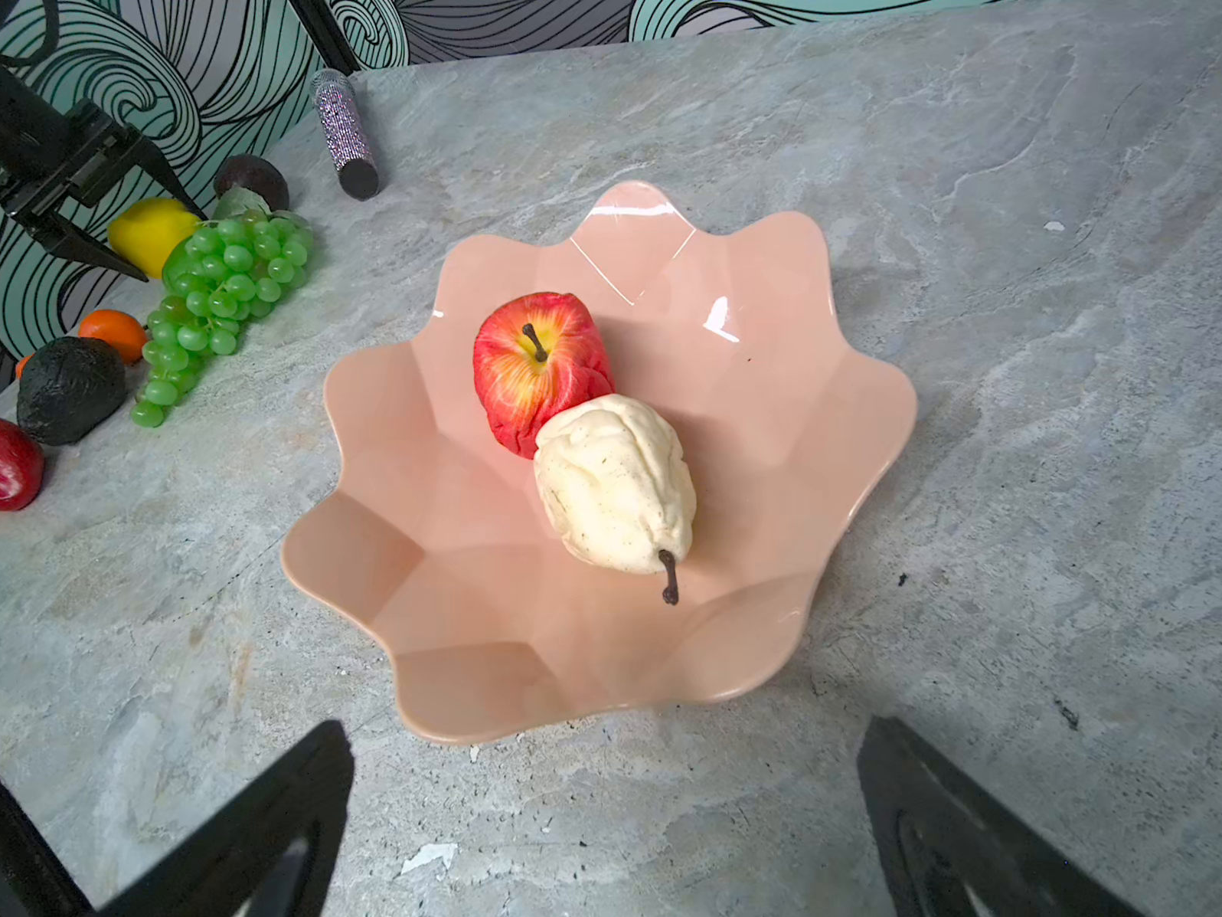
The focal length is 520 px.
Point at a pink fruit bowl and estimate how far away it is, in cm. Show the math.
Location: (519, 636)
Opposite edges: (382, 646), (830, 288)
Apparent size = √((830 − 382)² + (646 − 288)²) = 573 px
Real size ≈ 22.0 cm
Distance = focal length × real size / apparent size = 520 × 22.0 / 573 = 20.0 cm
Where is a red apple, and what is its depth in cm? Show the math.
Location: (540, 361)
Opposite edges: (479, 396), (603, 346)
Apparent size = √((603 − 479)² + (396 − 346)²) = 134 px
Real size ≈ 5.9 cm
Distance = focal length × real size / apparent size = 520 × 5.9 / 134 = 22.9 cm
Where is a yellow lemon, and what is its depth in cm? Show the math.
Location: (157, 224)
Opposite edges: (128, 259), (173, 200)
Apparent size = √((173 − 128)² + (259 − 200)²) = 74 px
Real size ≈ 6.5 cm
Distance = focal length × real size / apparent size = 520 × 6.5 / 74 = 45.7 cm
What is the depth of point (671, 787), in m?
0.19
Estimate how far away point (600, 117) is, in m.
0.47
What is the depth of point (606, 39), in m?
0.57
